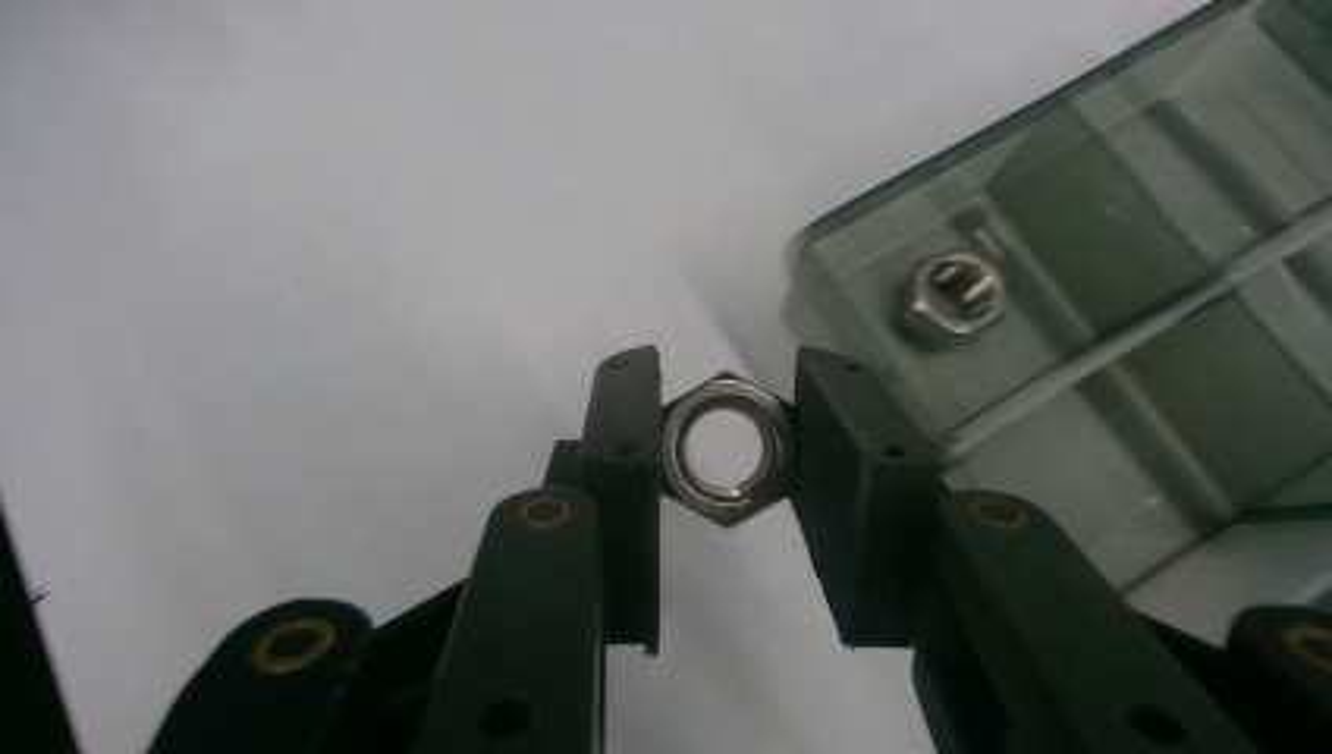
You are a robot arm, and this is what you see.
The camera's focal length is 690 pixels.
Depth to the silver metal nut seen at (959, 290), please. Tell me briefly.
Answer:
6.4 in.
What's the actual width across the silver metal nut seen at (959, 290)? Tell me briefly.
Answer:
0.8 in or so.
